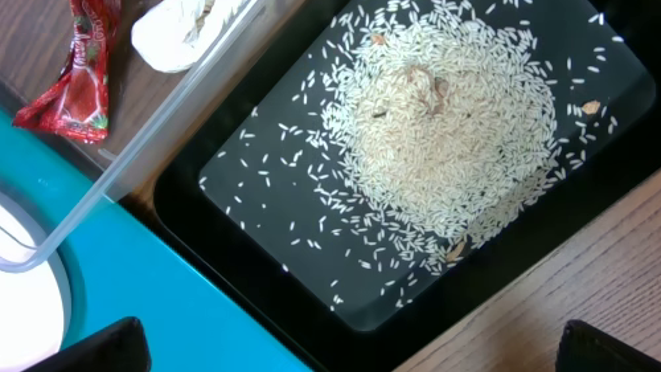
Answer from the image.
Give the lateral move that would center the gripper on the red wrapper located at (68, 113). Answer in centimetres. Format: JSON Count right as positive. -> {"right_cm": -18.4}
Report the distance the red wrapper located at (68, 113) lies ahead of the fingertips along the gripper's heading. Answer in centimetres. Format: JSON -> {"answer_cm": 19.7}
